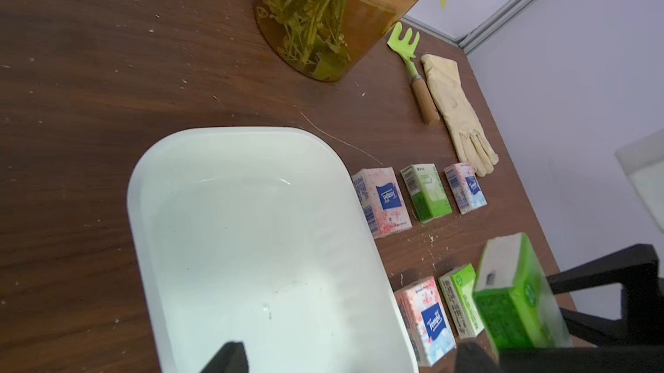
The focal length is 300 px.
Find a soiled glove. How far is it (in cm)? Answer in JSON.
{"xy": [474, 150], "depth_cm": 59.6}
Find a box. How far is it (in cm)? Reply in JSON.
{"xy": [456, 283], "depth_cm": 38.2}
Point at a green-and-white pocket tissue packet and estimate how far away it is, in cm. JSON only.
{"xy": [513, 298], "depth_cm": 15.0}
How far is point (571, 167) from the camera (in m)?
0.677
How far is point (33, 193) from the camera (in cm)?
19.4
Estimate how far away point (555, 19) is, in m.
0.695
